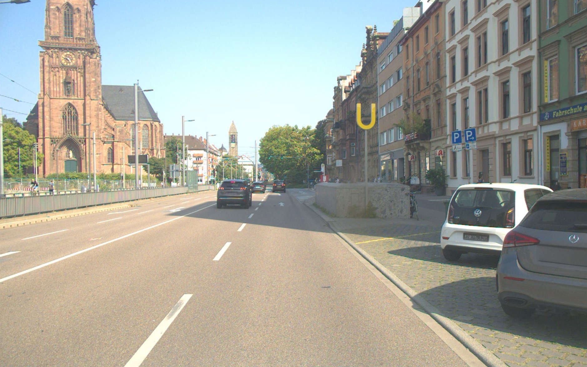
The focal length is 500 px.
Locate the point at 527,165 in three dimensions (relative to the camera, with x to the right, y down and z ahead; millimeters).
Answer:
(13035, -948, 27832)

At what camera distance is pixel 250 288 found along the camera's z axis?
7206 millimetres

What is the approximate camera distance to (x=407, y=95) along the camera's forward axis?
51769 millimetres

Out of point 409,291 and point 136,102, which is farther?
point 136,102

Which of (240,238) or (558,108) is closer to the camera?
(240,238)

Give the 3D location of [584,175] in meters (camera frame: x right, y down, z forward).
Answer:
(13.27, -0.34, 22.83)

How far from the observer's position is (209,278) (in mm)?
7991

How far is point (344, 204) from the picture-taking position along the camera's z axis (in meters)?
20.6

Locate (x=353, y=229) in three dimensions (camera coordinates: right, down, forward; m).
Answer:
(1.88, 1.38, 15.68)

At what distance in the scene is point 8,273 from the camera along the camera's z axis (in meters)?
8.21

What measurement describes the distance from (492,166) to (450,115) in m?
8.88

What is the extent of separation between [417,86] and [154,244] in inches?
1609

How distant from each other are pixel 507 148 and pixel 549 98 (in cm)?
547

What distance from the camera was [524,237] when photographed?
5.07 m

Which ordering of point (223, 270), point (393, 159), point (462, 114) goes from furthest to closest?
point (393, 159)
point (462, 114)
point (223, 270)

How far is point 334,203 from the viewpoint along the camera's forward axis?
2153cm

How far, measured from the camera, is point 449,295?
265 inches

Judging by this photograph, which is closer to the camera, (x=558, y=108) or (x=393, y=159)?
(x=558, y=108)

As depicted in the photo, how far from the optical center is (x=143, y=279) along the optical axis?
7830 mm

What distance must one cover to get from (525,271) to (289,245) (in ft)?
25.2

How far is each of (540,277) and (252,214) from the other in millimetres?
19225

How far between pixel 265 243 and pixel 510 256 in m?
7.84

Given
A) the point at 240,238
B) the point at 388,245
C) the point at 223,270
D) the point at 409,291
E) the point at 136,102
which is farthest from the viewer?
the point at 136,102
